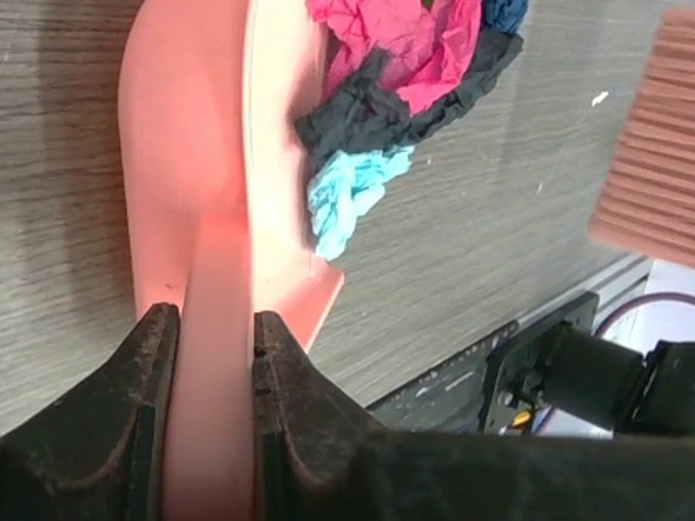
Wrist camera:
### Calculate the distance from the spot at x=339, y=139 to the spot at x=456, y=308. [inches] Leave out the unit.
8.3

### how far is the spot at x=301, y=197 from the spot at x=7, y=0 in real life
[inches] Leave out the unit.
5.1

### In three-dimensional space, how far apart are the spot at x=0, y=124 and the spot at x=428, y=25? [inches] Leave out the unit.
6.2

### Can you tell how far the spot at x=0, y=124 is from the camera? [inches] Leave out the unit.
6.4

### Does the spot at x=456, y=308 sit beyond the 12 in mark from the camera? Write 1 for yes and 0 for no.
1

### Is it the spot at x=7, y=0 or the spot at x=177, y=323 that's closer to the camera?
spot at x=177, y=323

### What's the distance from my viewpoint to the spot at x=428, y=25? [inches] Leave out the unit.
10.3

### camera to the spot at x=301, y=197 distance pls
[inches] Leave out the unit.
10.3

